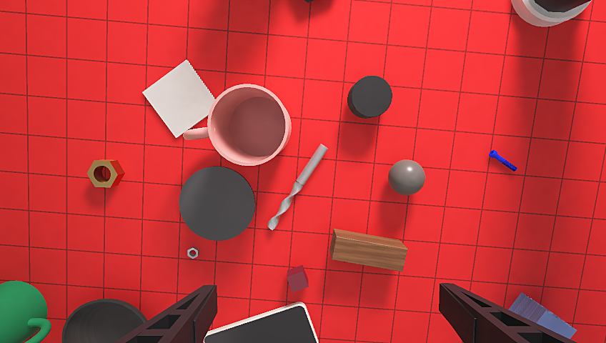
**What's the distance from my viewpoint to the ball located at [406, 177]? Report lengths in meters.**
~0.371 m.

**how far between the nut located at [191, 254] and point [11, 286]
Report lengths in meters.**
~0.227 m.

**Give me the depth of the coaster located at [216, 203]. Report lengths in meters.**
~0.412 m.

